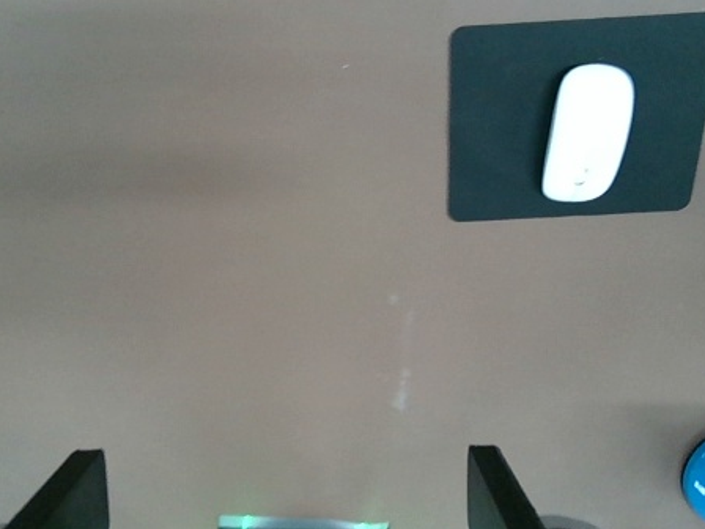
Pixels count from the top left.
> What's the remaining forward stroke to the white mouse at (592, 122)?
Approximately 31.8 cm
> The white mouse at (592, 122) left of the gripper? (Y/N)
N
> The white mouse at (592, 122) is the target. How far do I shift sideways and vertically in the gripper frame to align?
21.4 cm right / 11.6 cm up
